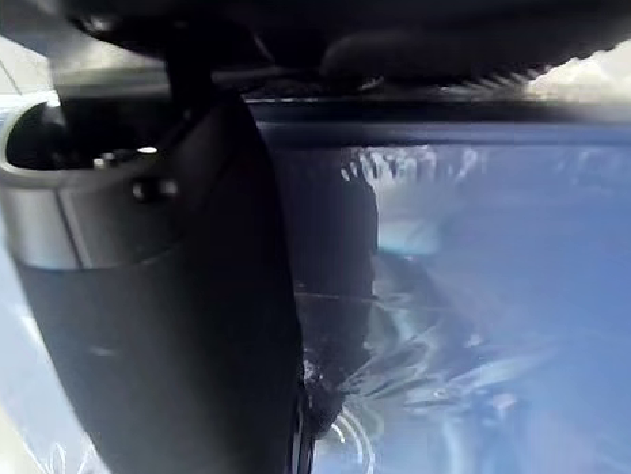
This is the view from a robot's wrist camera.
Query: Find the depth of the spot at (247, 409). No need to be exact.
Result: About 3in
Query: How far off is the spot at (280, 364) from whoever took this picture? No need to be exact.
Result: About 3in
Query: what is distance of the spot at (337, 394) to the camera
No need to be exact.
Result: About 6in
